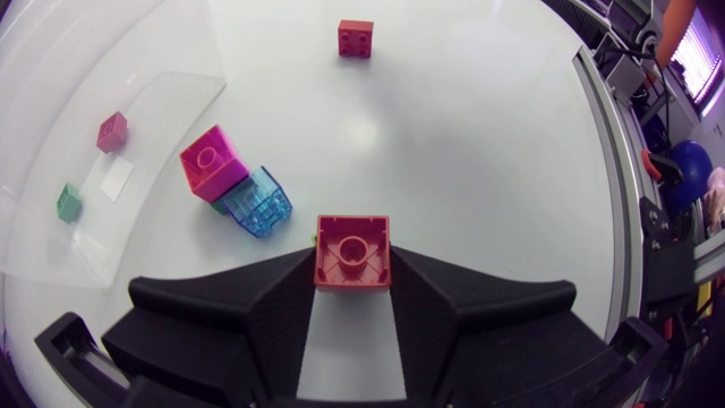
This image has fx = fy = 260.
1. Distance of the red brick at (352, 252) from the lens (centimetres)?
The depth is 11.4 centimetres.
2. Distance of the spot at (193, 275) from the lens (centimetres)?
The depth is 14.0 centimetres.
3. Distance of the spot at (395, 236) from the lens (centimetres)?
The depth is 15.5 centimetres.
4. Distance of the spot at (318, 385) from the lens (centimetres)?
The depth is 11.4 centimetres.
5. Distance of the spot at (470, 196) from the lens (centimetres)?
The depth is 16.6 centimetres.
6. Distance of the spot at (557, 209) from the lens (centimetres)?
The depth is 16.1 centimetres.
